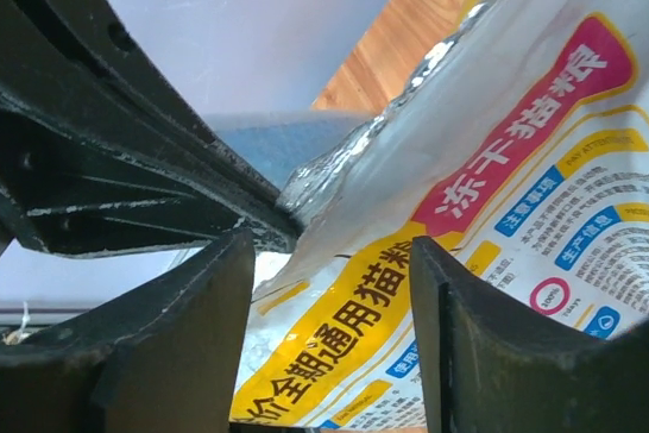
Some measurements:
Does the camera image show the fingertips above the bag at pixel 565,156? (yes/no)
no
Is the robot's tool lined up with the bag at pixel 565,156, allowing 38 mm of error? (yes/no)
no
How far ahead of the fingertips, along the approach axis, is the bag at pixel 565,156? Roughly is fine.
about 37 mm
